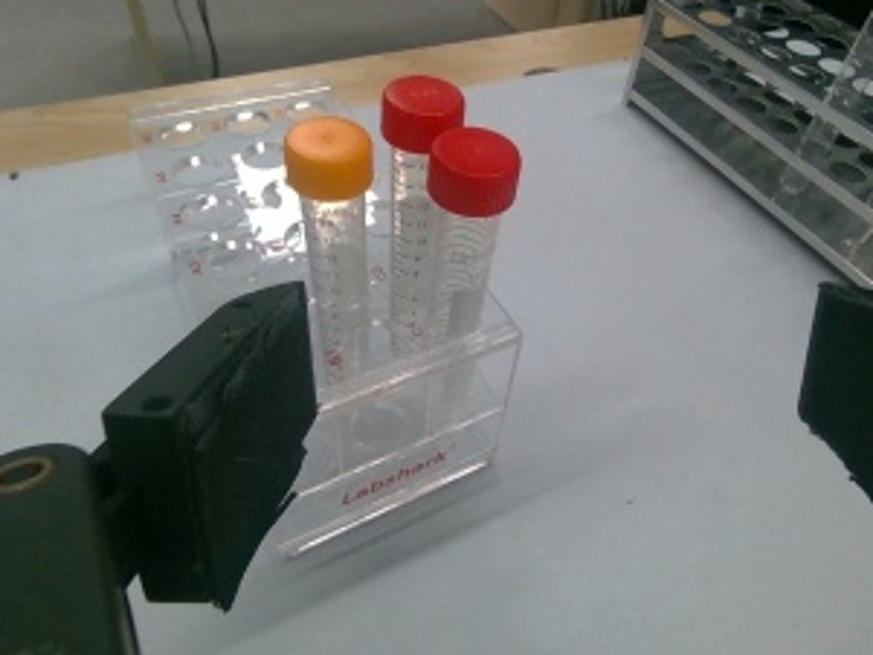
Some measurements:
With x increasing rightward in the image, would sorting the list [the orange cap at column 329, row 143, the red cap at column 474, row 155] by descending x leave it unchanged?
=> no
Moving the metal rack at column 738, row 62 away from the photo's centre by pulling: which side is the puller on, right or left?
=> right
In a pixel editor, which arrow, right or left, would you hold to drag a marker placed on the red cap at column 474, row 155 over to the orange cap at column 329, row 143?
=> left
